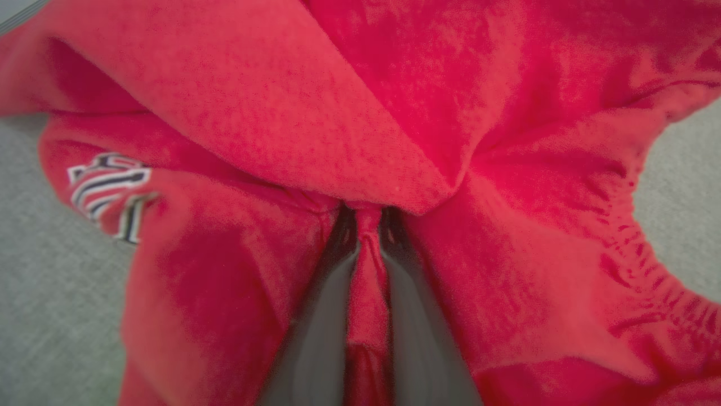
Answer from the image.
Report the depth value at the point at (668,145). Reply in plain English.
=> The point at (668,145) is at a depth of 11.2 centimetres.
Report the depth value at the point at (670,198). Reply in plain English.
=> The point at (670,198) is at a depth of 10.5 centimetres.
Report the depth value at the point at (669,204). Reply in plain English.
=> The point at (669,204) is at a depth of 10.5 centimetres.
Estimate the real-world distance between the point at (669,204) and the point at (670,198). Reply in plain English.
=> The point at (669,204) and the point at (670,198) are 0.3 centimetres apart.
